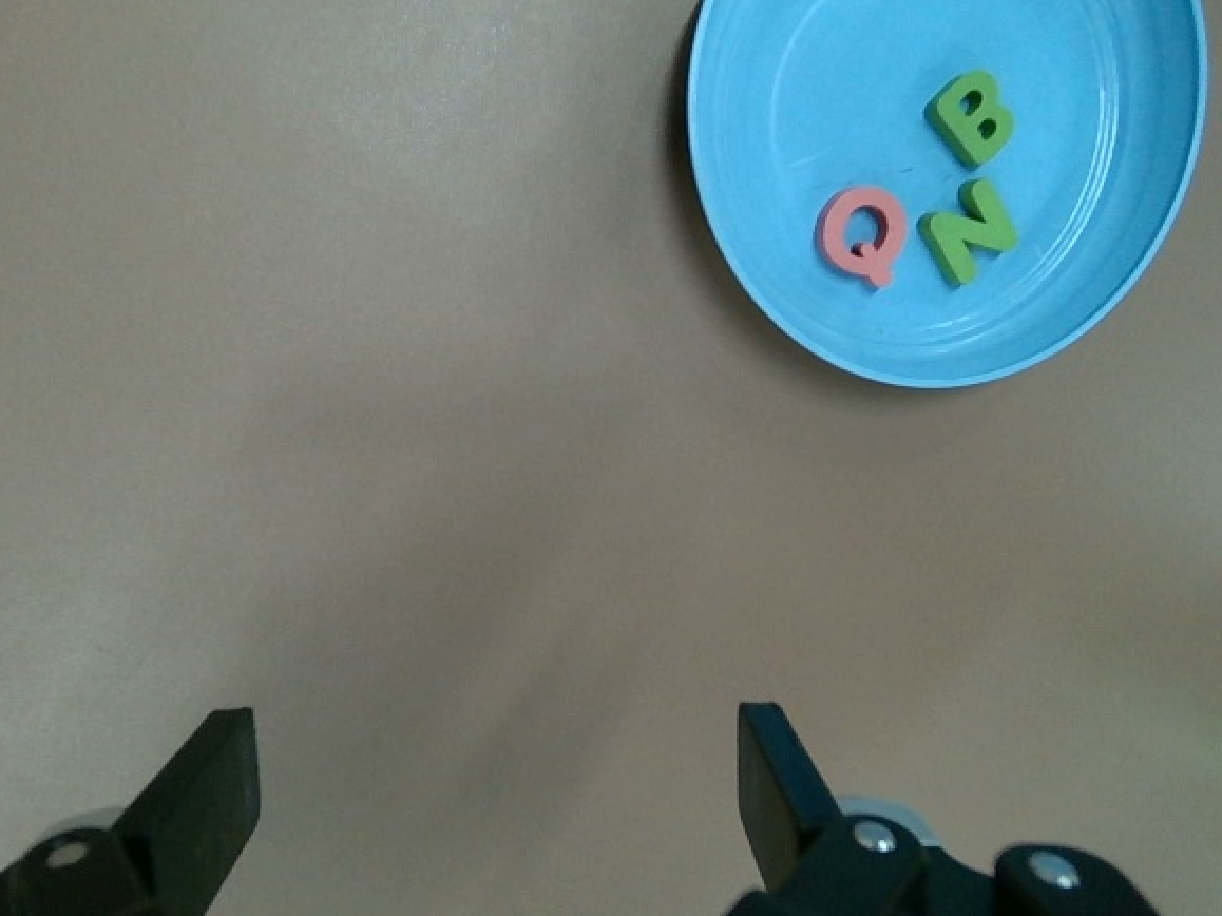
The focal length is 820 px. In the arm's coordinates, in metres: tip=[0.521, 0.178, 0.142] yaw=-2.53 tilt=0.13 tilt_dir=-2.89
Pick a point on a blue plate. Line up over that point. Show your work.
Blue plate: pixel (838, 17)
Where the gripper would land: (470, 520)
Error right in the image ≈ 0.139 m
Error up in the image ≈ 0.182 m
Image right, in the arm's axes = (cos(yaw), sin(yaw)) = (cos(-2.53), sin(-2.53)) = (-0.819, -0.574)
Image up, in the arm's axes = (-sin(yaw), cos(yaw)) = (0.574, -0.819)
Move = error right × image right + error up × image up = 0.139 × (-0.819, -0.574) + 0.182 × (0.574, -0.819) = (-0.009, -0.229) m
Target = tip + move = (0.521, 0.178) + (-0.009, -0.229) = (0.512, -0.051) m
Distance to move = √((-0.009)² + (-0.229)²) = 0.229 m
Already lined up (within 0.02 m)? 0.229 ≥ 0.02, so no
